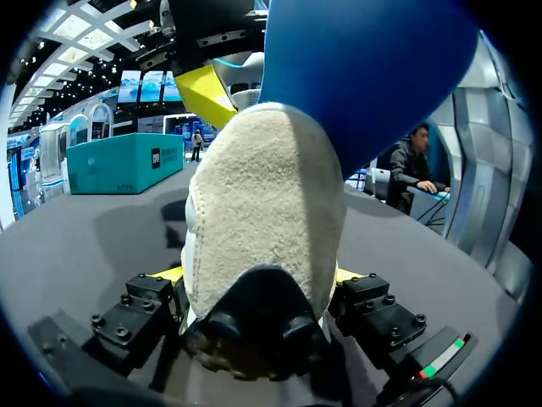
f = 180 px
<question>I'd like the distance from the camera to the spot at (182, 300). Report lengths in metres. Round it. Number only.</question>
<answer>0.08</answer>
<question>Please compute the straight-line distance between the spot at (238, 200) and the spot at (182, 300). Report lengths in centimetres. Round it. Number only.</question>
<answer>7</answer>
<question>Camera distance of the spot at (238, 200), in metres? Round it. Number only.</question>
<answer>0.06</answer>
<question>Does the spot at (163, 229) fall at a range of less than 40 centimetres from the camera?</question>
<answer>yes</answer>
